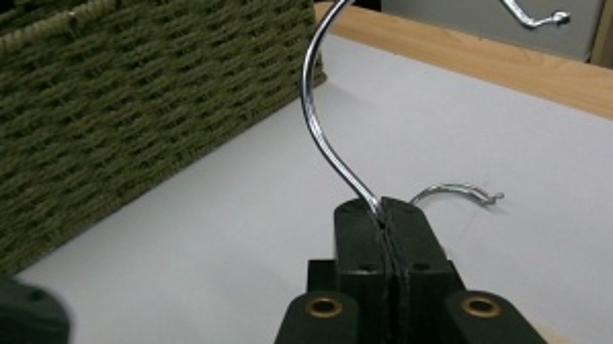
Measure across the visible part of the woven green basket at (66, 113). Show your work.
True span ~ 11.6 cm
Edge pixels: (68, 11), (143, 191)
Apparent span = sqrt((143 - 68)**2 + (191 - 11)**2) = 195 px
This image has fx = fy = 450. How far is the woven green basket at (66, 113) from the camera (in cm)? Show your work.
Depth = focal length * true span / apparent span = 450 * 11.6 / 195 = 26.8 cm
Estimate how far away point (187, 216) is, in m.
0.285
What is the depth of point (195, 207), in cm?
28.9
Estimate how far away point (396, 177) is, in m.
0.279
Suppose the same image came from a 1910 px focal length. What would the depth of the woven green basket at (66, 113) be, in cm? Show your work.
Depth = focal length * true span / apparent span = 1910 * 11.6 / 195 = 113.6 cm
